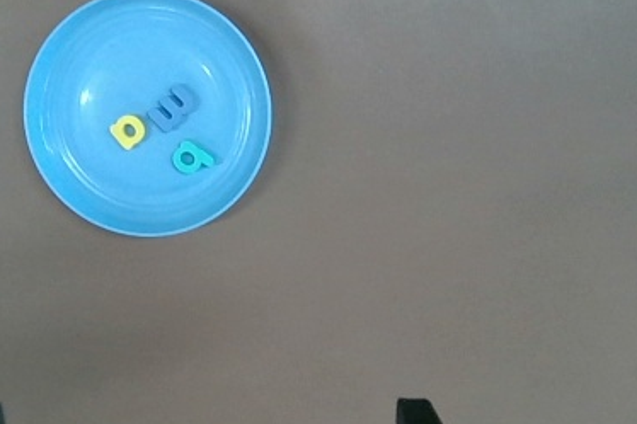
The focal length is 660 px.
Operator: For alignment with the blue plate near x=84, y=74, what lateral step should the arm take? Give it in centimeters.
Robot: 12.2 centimetres to the left
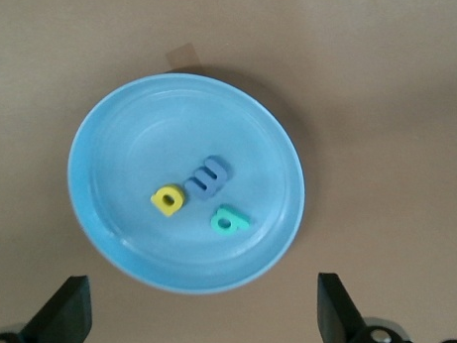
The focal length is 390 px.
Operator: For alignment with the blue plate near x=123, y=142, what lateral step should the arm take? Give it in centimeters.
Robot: 8.0 centimetres to the left
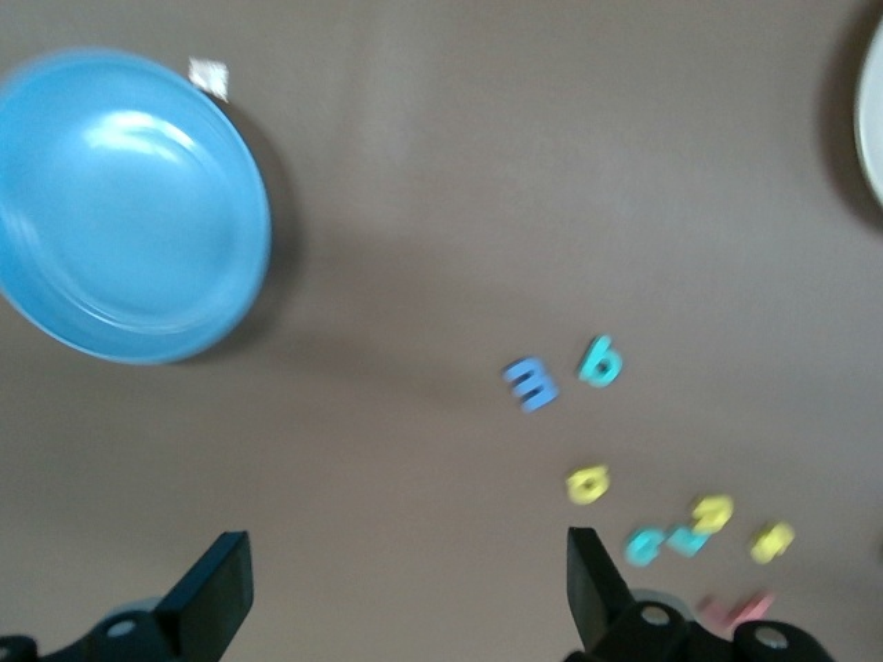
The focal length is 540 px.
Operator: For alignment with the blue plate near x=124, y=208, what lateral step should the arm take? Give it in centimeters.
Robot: 21.1 centimetres to the left
